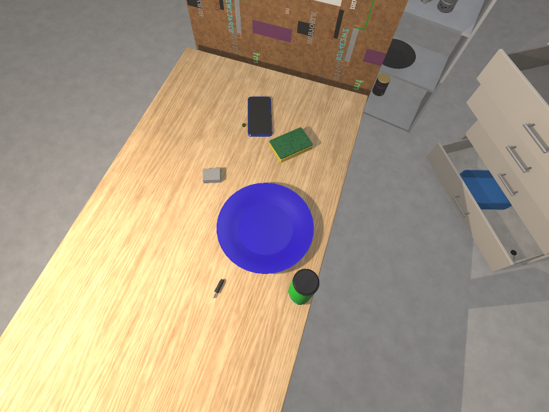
Which is further off, the sponge at <290, 145> or the can at <303, 286>?
the sponge
depth of the block at <211, 175>
around 0.853 meters
I'd like the distance from the camera to the spot at <243, 226>.
around 0.811 meters
I'd like to know how much farther the spot at <333, 258> is than the spot at <239, 247> from where the camera is.
around 0.733 meters
distance from camera to the plate at <265, 228>?
around 0.811 meters
Depth to the spot at <251, 199>, please.
around 0.837 meters
Along the viewing direction, how far away is the spot at <353, 126>?
around 0.960 meters
What's the 3D distance the can at <303, 286> to the spot at <353, 126>?
around 0.548 meters
